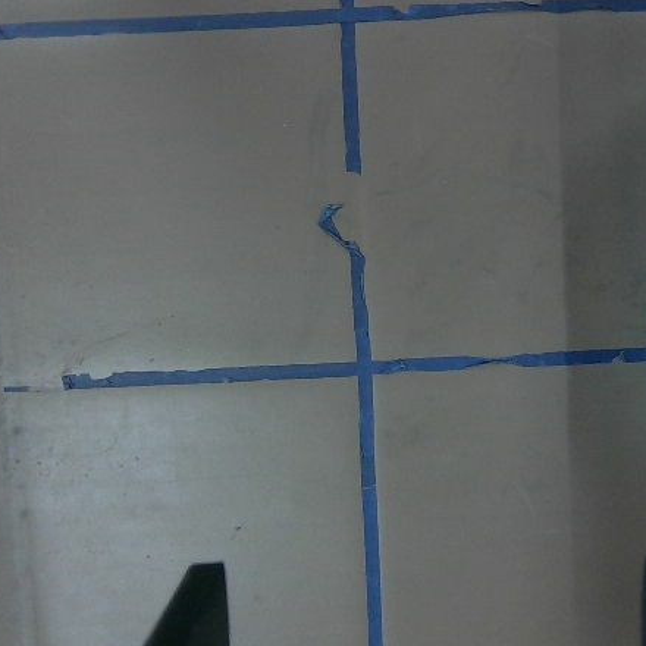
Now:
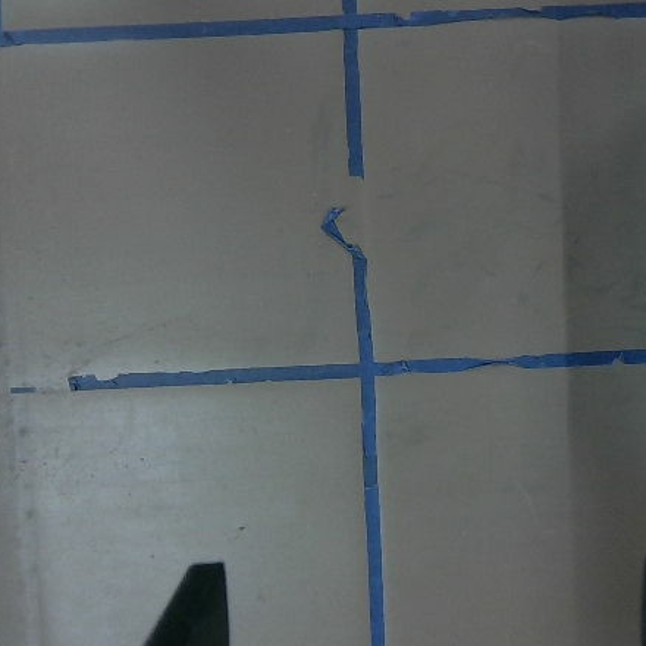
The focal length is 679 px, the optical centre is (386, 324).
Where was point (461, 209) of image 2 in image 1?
[460, 205]
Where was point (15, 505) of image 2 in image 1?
[9, 505]
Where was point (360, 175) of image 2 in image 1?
[357, 171]
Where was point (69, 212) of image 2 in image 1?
[62, 208]
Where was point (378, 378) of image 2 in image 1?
[375, 376]
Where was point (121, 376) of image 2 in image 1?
[115, 375]
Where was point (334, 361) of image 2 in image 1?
[331, 360]
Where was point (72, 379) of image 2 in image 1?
[66, 378]
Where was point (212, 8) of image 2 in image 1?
[206, 0]
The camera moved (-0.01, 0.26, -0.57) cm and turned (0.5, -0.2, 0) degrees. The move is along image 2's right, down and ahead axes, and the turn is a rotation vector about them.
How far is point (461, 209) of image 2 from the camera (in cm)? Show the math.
In image 1: (460, 205)
Lens distortion: small
Corrected for the turn = (460, 205) rotated by (-0.5, 0.2, 0) degrees = (462, 211)
Shift in y = 211 - 209 = 2 px, too small to triangulate
Estimated depth ~ 47.4 cm
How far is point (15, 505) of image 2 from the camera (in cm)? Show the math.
In image 1: (9, 505)
Lens distortion: small
Corrected for the turn = (9, 505) rotated by (-0.5, 0.2, 0) degrees = (11, 511)
Shift in y = 511 - 505 = 6 px, too small to triangulate
Estimated depth ~ 48.6 cm
